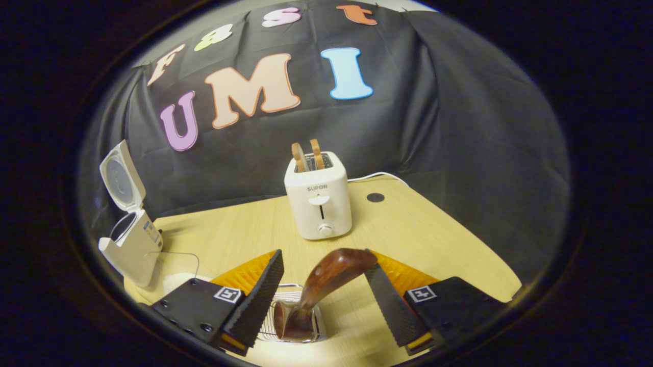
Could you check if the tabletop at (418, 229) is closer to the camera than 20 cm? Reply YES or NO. NO
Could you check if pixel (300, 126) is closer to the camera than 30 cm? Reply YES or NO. NO
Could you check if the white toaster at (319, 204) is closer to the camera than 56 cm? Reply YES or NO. YES
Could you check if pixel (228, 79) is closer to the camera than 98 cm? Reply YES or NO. YES
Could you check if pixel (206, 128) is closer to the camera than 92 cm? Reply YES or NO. YES
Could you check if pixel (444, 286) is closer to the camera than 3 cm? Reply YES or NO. NO
